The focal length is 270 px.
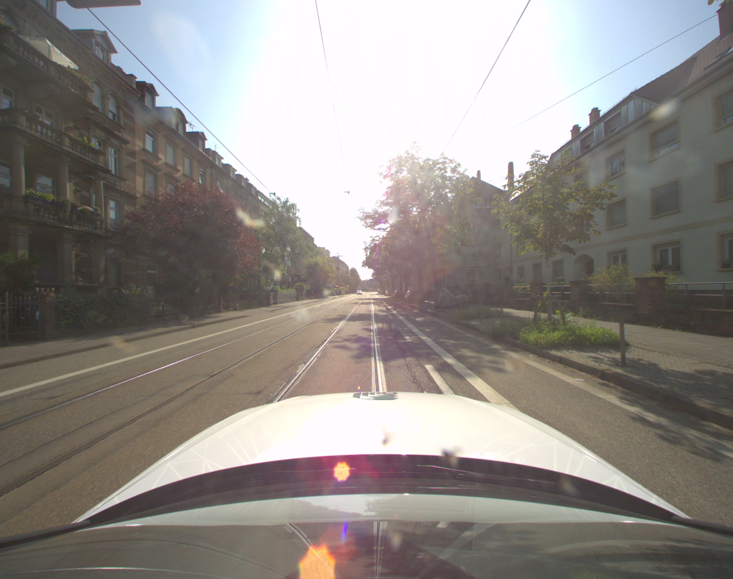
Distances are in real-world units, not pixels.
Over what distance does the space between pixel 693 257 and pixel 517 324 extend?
11.7 m

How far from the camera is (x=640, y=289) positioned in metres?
9.24

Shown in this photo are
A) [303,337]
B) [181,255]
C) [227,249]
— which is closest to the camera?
[303,337]

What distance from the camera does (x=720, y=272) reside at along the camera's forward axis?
11.8m

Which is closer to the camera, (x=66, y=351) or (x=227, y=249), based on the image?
(x=66, y=351)

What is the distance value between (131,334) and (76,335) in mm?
1918

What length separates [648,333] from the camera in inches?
302

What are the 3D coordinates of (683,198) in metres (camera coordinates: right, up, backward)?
(14.94, 4.25, -13.15)

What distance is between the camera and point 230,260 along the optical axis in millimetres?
17335

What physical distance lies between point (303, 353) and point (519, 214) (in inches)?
293

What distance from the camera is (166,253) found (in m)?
14.9

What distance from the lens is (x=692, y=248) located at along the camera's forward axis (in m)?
12.8

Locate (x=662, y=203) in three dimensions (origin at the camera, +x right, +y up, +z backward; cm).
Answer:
(1516, 436, -1429)

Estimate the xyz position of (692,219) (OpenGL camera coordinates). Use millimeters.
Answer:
(14987, 3150, -12811)

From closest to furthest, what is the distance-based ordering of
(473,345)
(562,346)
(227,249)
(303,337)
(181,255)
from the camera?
(562,346) < (473,345) < (303,337) < (181,255) < (227,249)

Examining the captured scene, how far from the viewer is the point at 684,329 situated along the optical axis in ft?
25.9

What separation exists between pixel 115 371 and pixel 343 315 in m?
12.1

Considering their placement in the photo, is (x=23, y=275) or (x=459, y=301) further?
(x=459, y=301)

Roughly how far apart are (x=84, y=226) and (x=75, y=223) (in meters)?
0.41

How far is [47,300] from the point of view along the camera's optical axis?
446 inches

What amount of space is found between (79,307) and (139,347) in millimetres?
4418

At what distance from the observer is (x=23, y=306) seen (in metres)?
9.01
